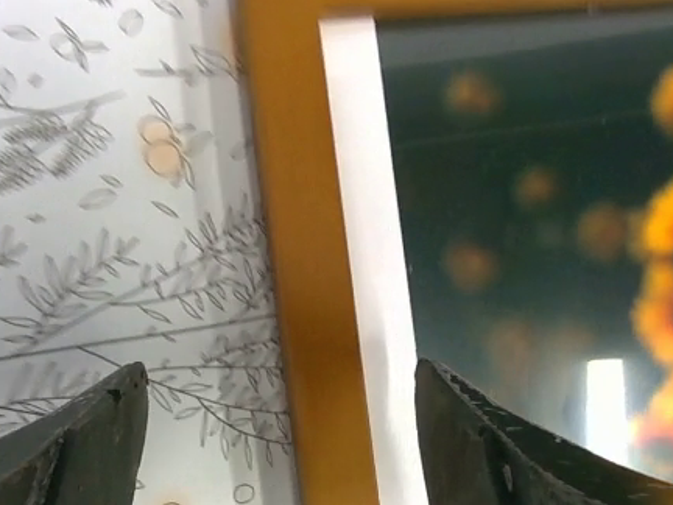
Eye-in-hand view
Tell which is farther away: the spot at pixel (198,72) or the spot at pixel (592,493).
the spot at pixel (198,72)
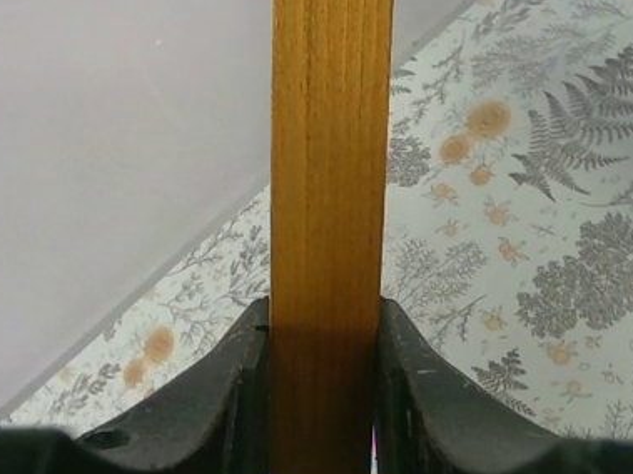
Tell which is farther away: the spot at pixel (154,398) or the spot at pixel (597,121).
the spot at pixel (597,121)
